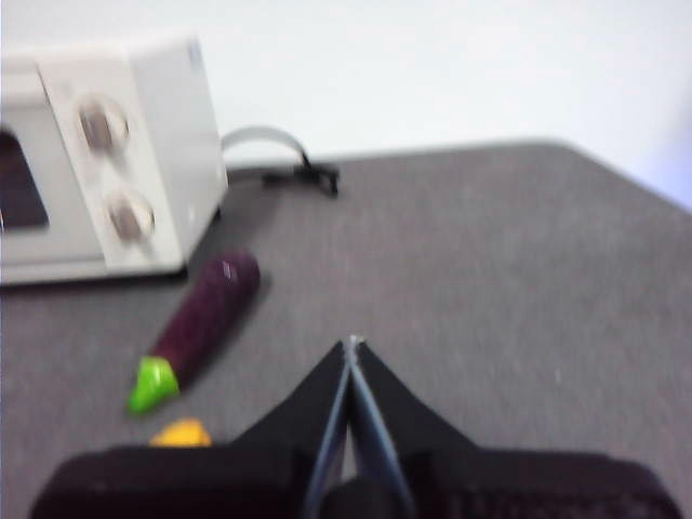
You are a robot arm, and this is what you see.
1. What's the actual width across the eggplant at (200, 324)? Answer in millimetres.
38 mm
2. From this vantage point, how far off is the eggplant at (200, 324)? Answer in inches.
13.3 in
